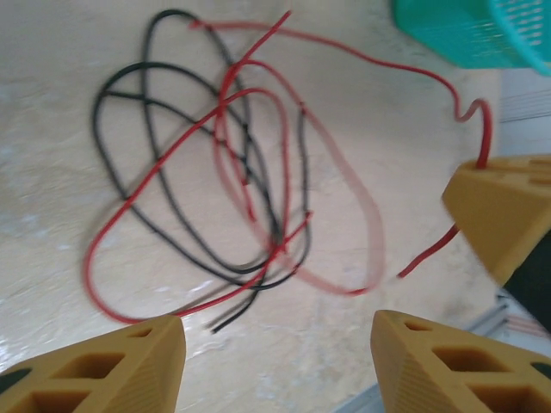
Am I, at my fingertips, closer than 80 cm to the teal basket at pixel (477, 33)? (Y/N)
Y

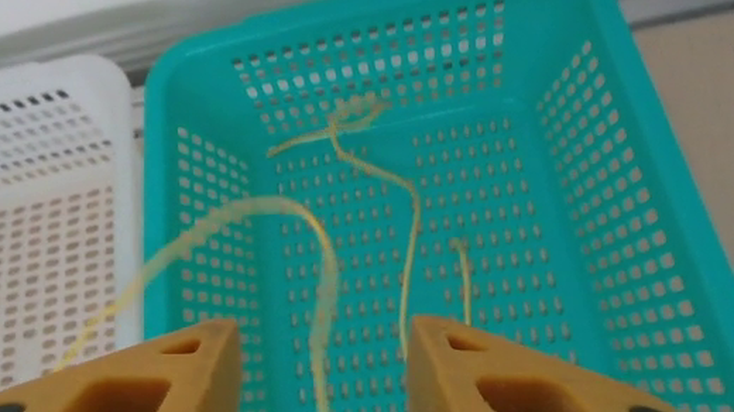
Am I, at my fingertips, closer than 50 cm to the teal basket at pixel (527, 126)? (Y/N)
Y

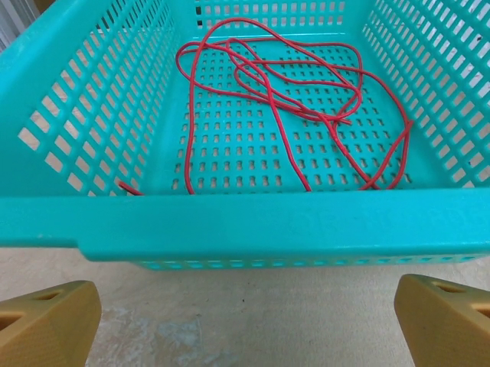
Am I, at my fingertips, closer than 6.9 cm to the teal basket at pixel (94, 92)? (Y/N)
N

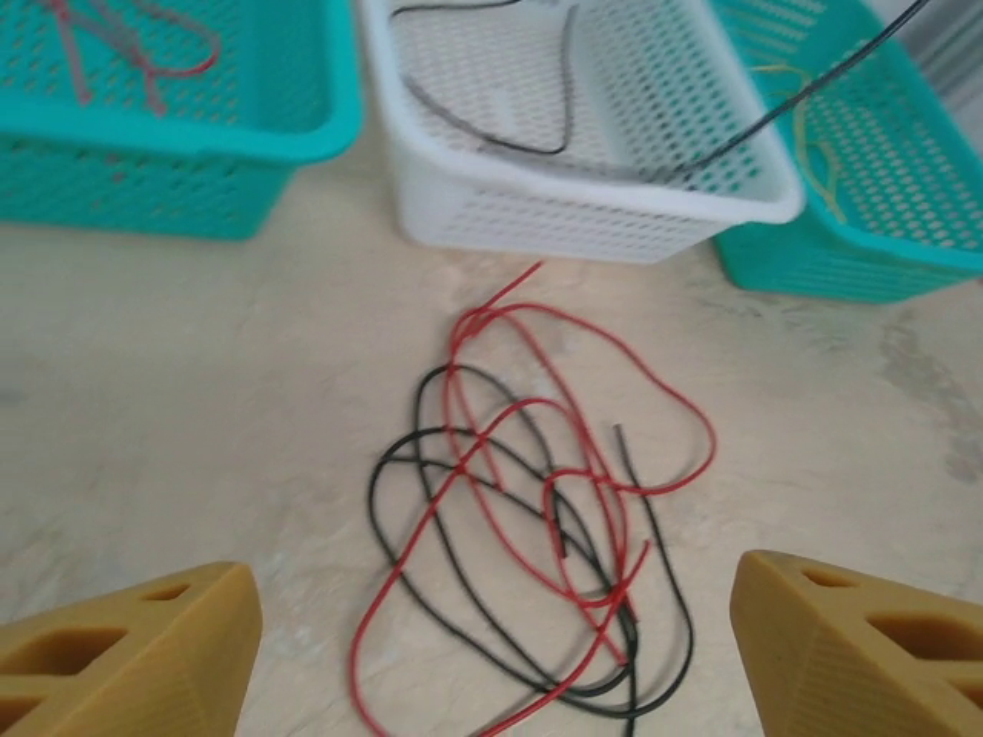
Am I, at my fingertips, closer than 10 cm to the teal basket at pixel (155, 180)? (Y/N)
N

